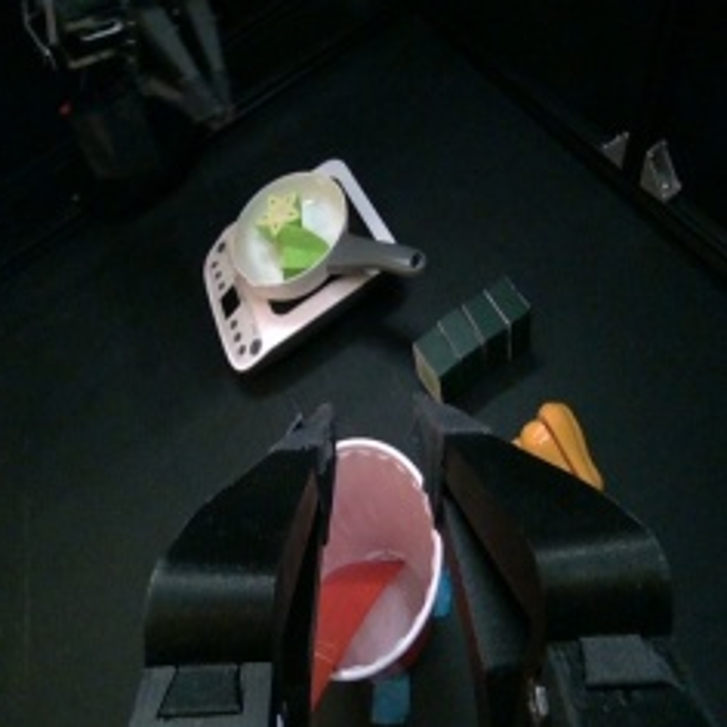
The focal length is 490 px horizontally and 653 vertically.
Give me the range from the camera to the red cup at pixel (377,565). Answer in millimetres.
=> 319
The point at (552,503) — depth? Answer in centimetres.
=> 8.5
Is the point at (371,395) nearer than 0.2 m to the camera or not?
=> no
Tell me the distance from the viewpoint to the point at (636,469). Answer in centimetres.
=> 32.1
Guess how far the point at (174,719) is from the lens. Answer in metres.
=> 0.065
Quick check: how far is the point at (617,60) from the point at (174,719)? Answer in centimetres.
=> 47.3
